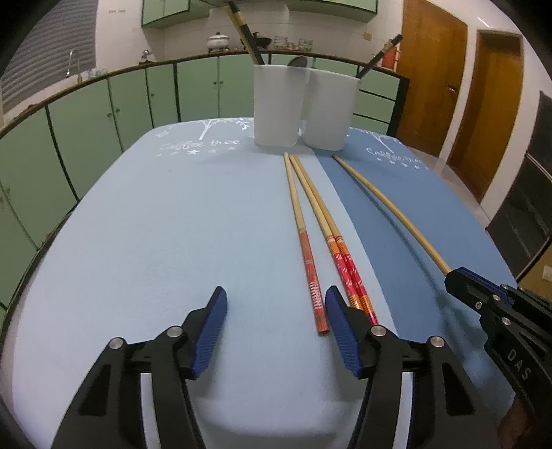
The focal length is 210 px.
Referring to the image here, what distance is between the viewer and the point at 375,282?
14.1cm

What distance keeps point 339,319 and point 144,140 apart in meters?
0.427

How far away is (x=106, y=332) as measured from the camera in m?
0.096

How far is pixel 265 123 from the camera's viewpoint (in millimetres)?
268

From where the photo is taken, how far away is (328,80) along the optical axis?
0.218 metres

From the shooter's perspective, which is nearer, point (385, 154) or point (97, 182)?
point (97, 182)

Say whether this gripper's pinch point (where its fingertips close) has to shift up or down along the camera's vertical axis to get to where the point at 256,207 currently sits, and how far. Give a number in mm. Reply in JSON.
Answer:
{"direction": "up", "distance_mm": 59}

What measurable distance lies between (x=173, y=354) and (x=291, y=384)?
66 millimetres

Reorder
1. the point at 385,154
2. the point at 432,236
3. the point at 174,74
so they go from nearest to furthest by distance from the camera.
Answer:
the point at 432,236 → the point at 385,154 → the point at 174,74

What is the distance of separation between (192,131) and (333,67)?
1624 mm

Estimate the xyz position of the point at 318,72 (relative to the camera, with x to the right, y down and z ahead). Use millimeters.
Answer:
(54, -209, 210)

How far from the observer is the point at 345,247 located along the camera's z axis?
0.515 ft

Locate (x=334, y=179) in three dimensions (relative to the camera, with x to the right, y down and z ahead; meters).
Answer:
(0.069, -0.065, 0.237)

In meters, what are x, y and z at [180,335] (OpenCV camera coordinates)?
(-0.037, 0.039, 0.070)

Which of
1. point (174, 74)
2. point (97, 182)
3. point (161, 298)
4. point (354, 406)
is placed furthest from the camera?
point (174, 74)

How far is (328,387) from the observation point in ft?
0.296

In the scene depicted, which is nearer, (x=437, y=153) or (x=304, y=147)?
(x=304, y=147)

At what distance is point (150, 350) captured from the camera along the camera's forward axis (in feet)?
0.196

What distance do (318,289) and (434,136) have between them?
114.26 inches

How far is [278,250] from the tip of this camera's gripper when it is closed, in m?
0.035

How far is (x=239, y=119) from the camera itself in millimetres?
378

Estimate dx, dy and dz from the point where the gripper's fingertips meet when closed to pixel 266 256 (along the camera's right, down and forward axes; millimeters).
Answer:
(-7, -19, 21)

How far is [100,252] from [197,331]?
0.140 meters

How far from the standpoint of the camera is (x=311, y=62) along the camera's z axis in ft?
4.206

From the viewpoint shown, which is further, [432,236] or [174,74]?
[174,74]

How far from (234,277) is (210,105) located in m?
2.094

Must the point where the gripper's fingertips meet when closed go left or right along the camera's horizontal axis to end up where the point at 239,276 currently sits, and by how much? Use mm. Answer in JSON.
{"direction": "left", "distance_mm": 25}
